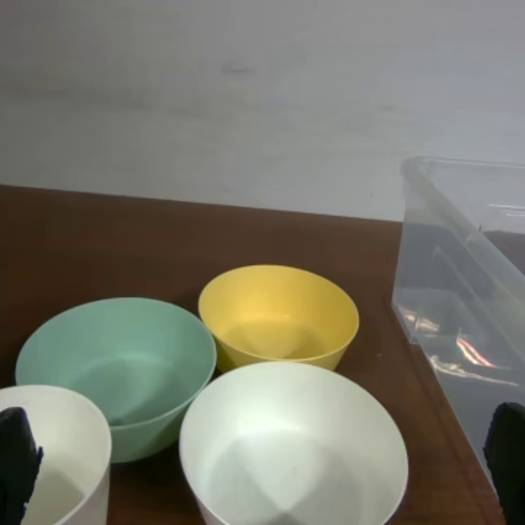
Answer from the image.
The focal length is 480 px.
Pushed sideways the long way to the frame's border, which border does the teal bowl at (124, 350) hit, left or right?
right

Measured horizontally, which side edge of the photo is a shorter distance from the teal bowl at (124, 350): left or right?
left

